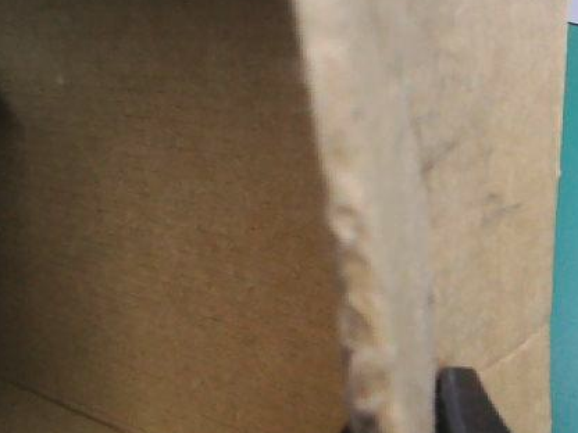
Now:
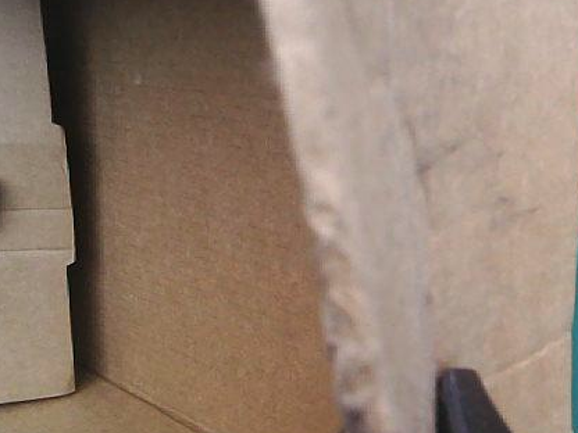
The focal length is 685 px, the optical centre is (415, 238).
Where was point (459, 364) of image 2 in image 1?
moved
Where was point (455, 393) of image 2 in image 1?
on the gripper
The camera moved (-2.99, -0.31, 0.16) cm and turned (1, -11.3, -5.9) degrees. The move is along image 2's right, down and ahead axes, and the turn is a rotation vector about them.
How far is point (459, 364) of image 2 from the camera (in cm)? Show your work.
Same point in image 1: it moved, so can't triangulate
Depth ~ 12.9 cm
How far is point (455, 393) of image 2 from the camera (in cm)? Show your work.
Same point in image 1: it moves with the camera, so can't triangulate
Depth ~ 10.7 cm
